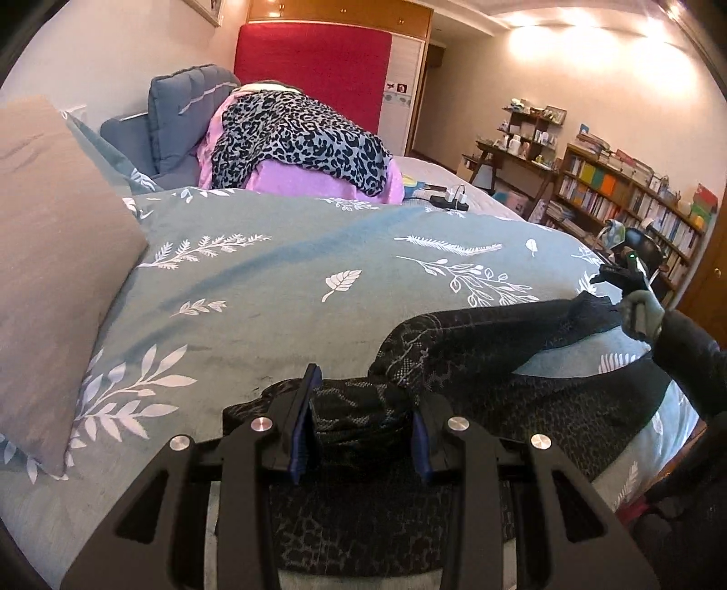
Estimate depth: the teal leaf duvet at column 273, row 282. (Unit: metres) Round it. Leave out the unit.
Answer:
0.40
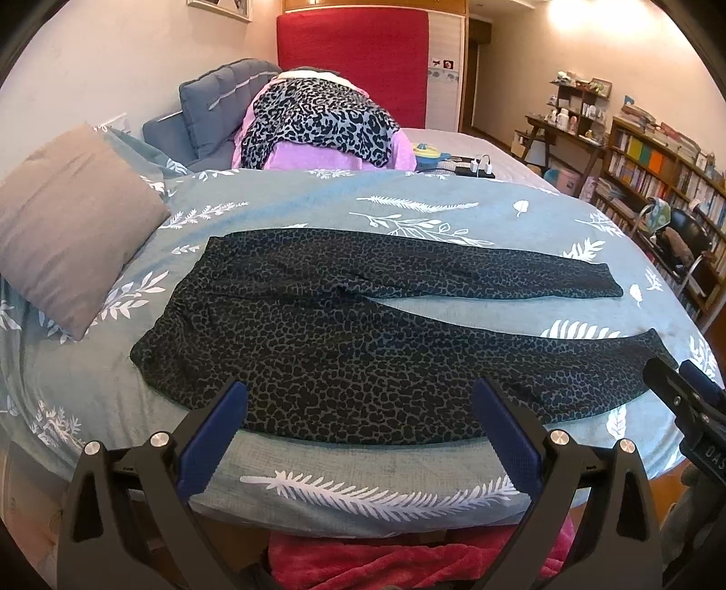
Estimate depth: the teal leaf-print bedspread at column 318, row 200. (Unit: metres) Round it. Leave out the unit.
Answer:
0.63
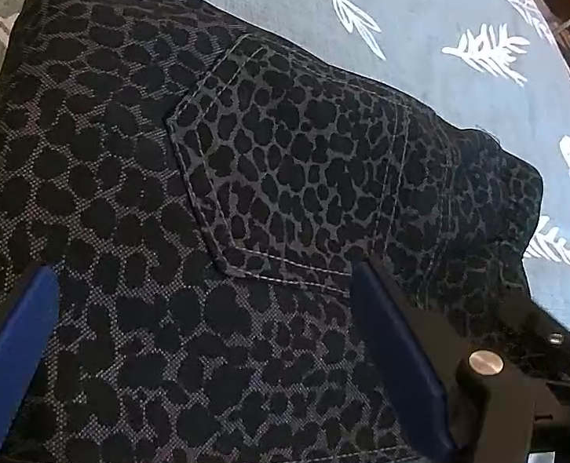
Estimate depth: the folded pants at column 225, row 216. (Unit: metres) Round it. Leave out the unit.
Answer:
0.16
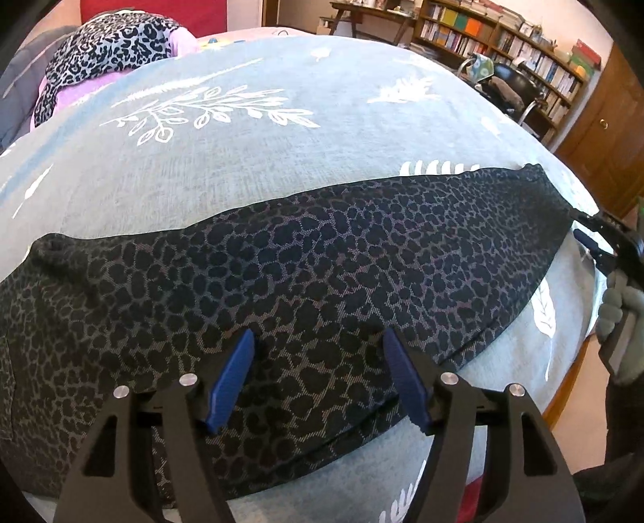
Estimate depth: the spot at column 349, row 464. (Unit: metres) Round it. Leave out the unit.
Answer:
0.10
